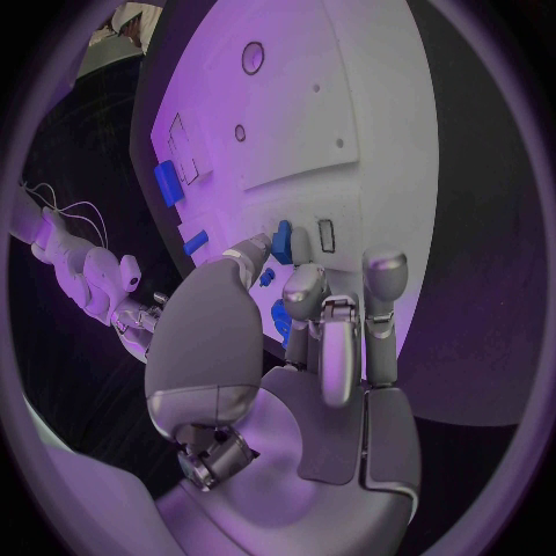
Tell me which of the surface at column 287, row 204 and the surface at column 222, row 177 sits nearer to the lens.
The surface at column 287, row 204
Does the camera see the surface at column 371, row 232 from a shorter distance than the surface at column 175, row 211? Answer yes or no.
Yes
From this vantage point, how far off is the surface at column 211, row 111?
Approx. 4.6 inches
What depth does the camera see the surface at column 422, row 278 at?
Approx. 3.7 inches
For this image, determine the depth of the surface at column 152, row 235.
Approx. 16.7 inches
